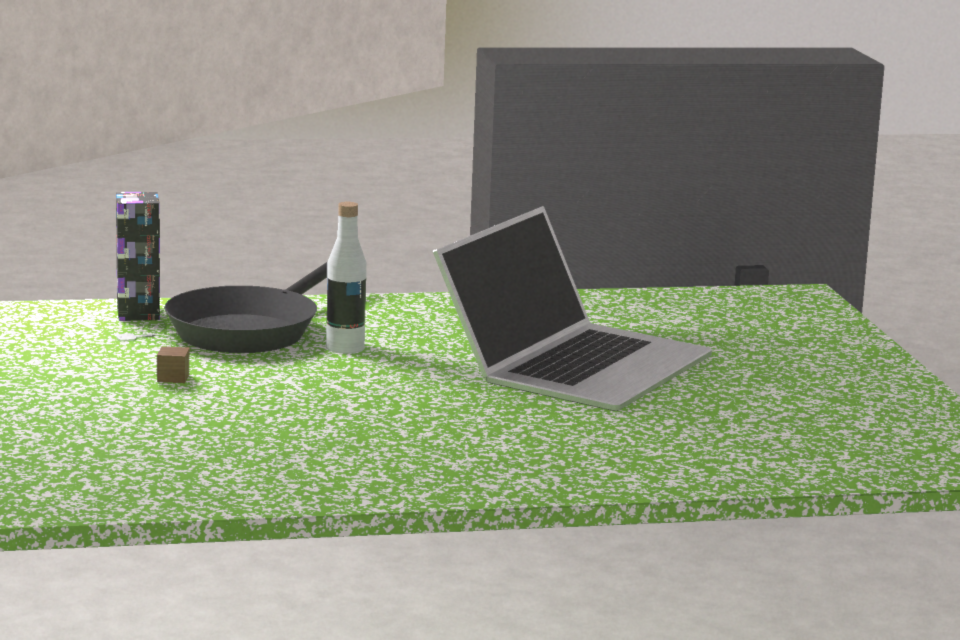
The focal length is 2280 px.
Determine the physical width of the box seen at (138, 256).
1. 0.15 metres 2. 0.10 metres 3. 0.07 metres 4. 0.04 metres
3. 0.07 metres
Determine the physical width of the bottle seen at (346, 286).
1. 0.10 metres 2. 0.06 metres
2. 0.06 metres
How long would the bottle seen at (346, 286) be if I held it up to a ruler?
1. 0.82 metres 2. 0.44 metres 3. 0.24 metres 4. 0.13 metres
3. 0.24 metres
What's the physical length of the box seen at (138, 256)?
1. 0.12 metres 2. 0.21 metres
2. 0.21 metres
